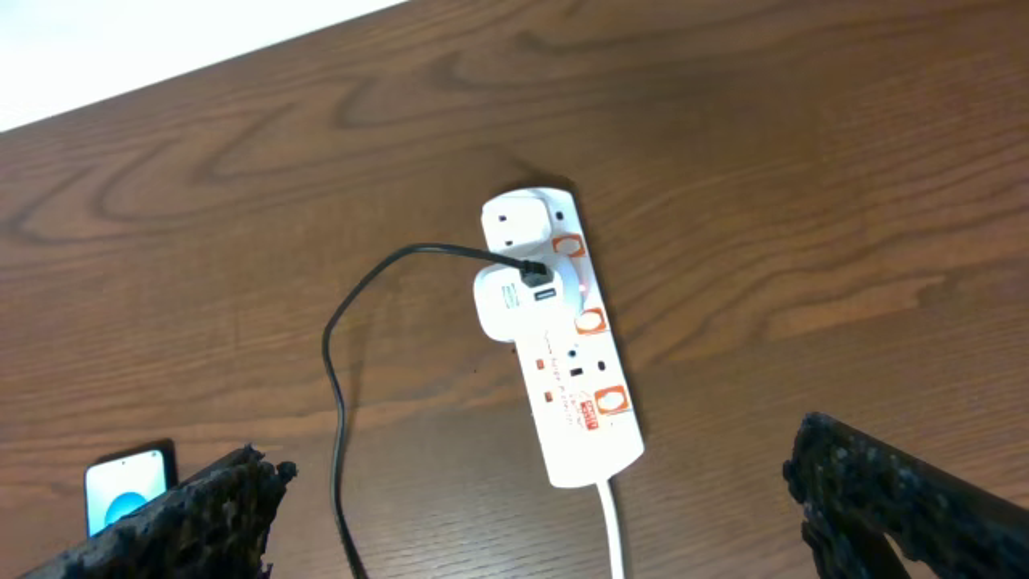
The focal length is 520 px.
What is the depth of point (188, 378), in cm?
42.7
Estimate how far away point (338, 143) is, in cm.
44.7
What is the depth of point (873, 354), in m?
0.35
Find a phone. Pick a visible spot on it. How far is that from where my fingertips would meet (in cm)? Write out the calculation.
Where the fingertips would meet: at (508, 478), depth ≈ 9.5 cm
Phone: at (131, 475), depth ≈ 40.9 cm
Forward = object depth − fingertip depth = 40.9 − 9.5 = 31.4 cm
Right of the fingertips ≈ -30.0 cm
Down from the fingertips ≈ 11.4 cm
Distance = √(forward² + right² + down²) = √(31.4² + (-30.0)² + 11.4²) = 44.9 cm
